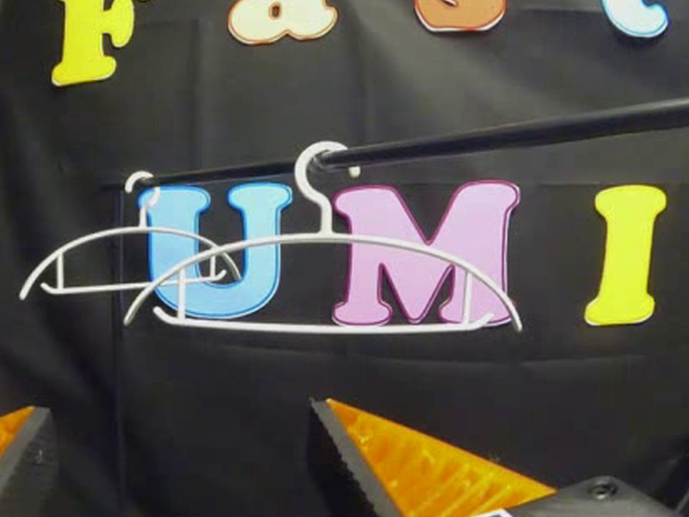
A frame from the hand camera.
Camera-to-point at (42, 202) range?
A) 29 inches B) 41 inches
B) 41 inches
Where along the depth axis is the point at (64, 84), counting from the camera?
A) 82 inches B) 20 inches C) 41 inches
C) 41 inches
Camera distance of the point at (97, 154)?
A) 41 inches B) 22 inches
A) 41 inches
